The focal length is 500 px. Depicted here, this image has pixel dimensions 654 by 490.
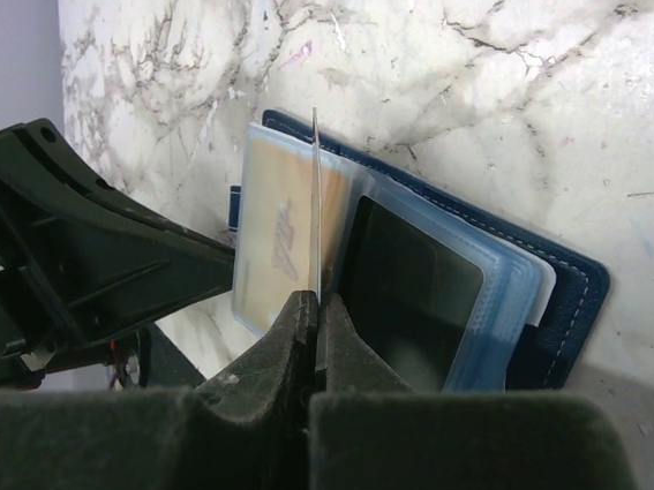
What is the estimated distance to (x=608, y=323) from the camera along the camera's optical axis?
0.373 feet

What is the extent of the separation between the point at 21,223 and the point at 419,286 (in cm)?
16.9

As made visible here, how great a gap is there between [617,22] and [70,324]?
23.1 cm

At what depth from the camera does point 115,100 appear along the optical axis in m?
0.434

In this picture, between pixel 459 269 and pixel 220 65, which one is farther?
pixel 220 65

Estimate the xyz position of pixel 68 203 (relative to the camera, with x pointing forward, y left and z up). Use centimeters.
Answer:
(21.4, 11.0, 1.8)

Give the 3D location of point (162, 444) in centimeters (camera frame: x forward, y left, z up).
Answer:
(3.2, 1.1, -1.3)

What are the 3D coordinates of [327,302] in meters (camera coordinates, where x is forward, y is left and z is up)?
(0.135, 0.000, -0.015)

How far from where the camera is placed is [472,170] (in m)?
0.140

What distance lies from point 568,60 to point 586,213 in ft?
0.120

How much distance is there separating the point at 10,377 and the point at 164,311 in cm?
25.8

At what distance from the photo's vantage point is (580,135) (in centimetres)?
11.5

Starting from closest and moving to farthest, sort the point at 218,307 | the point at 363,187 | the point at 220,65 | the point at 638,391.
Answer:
the point at 638,391 < the point at 363,187 < the point at 220,65 < the point at 218,307

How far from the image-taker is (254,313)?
0.223 meters

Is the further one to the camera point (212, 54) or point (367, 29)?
point (212, 54)

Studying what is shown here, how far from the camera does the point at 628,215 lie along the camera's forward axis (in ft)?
0.355

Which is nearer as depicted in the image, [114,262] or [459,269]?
[459,269]

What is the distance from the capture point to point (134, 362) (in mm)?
422

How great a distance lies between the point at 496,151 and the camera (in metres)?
0.134

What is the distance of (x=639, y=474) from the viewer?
4.36 inches

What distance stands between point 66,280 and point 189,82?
14.0cm

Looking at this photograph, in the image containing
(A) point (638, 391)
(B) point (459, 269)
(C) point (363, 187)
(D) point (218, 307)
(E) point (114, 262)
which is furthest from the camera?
(D) point (218, 307)

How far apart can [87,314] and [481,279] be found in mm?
185
